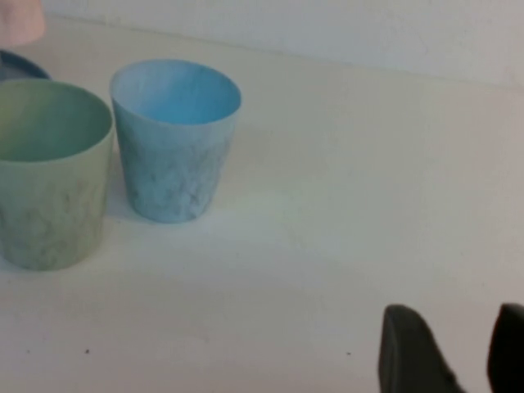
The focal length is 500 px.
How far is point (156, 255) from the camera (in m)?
0.32
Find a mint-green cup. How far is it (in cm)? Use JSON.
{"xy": [50, 172], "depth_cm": 24.2}
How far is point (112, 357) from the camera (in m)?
0.27
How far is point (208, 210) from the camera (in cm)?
36.2
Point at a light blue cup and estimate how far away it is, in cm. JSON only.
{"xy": [175, 139], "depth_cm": 28.9}
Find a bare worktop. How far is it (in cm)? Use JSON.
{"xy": [344, 205], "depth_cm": 39.7}
